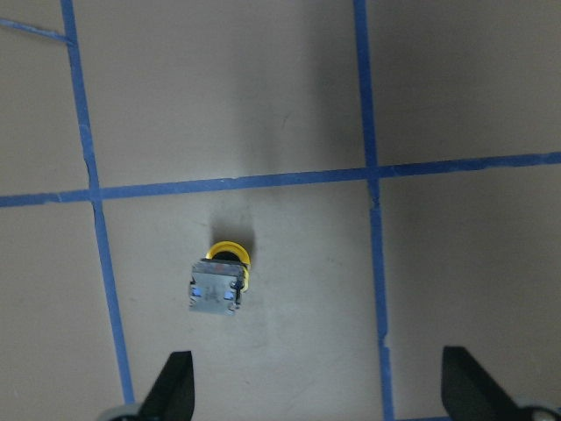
Estimate how far from the lens point [330, 231] is. (Unit: centimetres)
35.9 cm

Which of point [465, 32] and point [144, 323] is at the front, depth-wise?
point [465, 32]

I'm checking: point [499, 106] further than 81 cm from the camera?
no

